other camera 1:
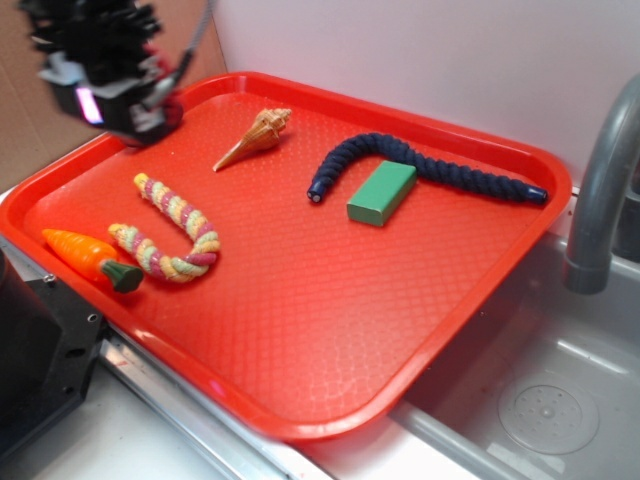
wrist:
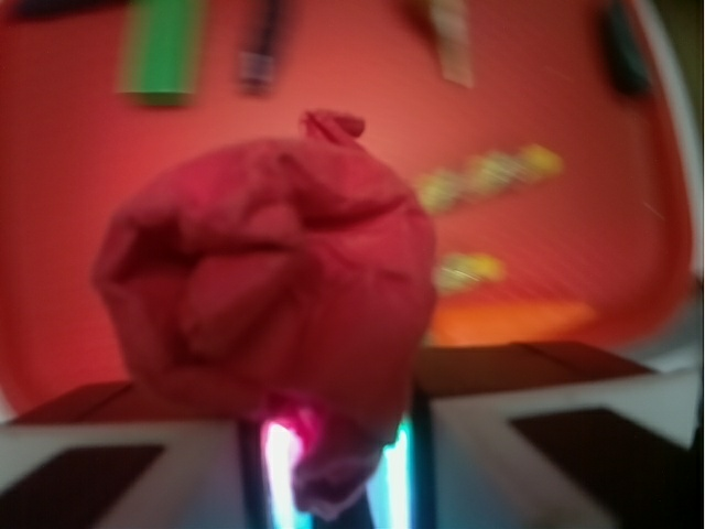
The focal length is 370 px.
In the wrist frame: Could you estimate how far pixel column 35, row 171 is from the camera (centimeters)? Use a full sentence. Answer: The range from the camera to pixel column 35, row 171 is 16.9 centimetres.
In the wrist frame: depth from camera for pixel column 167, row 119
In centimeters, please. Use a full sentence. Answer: From the lens, pixel column 167, row 119 is about 17.3 centimetres away.
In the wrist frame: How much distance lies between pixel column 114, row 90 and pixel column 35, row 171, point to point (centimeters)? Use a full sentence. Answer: Taking depth into account, pixel column 114, row 90 and pixel column 35, row 171 are 5.6 centimetres apart.
